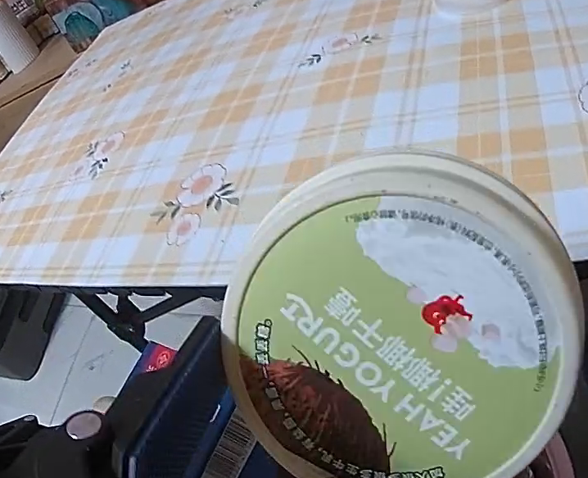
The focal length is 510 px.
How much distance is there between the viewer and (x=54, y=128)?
1.941 ft

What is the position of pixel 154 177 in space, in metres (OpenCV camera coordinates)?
(-0.111, -0.045, 0.385)

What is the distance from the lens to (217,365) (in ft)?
0.376

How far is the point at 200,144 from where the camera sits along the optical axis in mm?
385

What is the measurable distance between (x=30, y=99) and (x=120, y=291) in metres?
1.018

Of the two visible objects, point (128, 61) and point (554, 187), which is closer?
point (554, 187)

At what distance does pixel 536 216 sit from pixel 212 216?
0.814ft

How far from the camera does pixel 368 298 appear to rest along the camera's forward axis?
0.342 ft

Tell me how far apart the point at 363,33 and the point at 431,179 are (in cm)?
33.6

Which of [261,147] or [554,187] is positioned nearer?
[554,187]

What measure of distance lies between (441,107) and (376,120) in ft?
0.138

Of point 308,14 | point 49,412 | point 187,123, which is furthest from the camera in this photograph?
point 49,412

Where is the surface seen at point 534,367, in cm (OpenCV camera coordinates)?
(4.8, 2.8, 9.4)

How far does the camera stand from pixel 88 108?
572 mm

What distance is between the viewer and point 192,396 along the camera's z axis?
4.01 inches

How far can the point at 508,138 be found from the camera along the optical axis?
250 mm

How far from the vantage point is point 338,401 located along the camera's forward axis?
0.109 m

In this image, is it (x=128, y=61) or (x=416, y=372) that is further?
(x=128, y=61)

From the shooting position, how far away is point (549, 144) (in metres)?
0.234

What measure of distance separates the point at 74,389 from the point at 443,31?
1.038 m

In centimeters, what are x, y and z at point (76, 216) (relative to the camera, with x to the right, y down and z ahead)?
(-18.9, -1.5, 40.8)

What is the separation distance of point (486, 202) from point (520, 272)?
16mm

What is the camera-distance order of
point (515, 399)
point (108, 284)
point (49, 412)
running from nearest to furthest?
point (515, 399), point (108, 284), point (49, 412)
